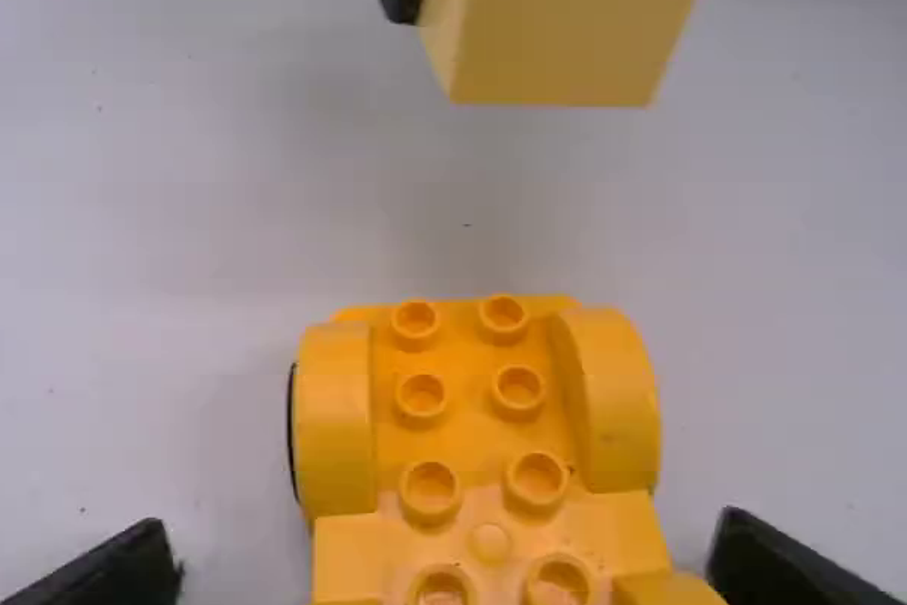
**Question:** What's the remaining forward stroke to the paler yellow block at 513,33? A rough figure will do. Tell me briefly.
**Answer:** Approximately 16 millimetres.

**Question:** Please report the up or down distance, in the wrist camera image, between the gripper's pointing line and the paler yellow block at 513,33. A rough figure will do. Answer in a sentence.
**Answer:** Nudge it 74 millimetres up.

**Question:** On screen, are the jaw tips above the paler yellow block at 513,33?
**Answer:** No.

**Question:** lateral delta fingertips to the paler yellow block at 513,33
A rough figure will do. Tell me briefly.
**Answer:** 9 millimetres to the right.

